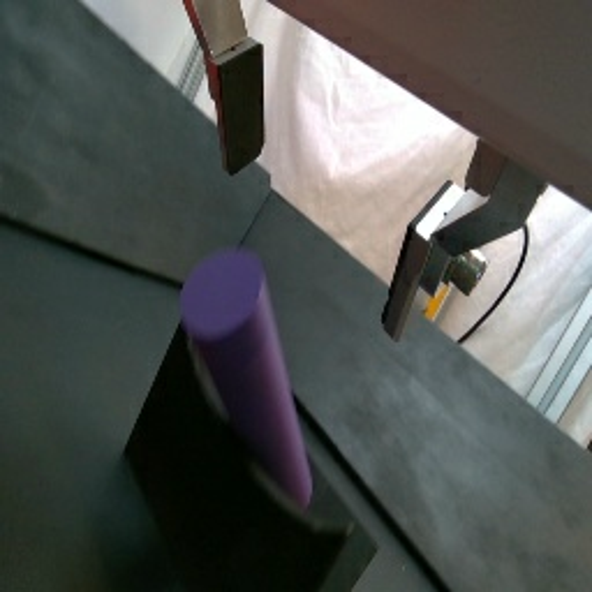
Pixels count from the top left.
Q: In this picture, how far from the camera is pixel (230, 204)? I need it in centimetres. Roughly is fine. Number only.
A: 55
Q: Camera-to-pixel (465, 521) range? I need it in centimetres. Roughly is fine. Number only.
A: 34
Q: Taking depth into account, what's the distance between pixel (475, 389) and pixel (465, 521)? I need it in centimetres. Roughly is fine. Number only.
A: 12
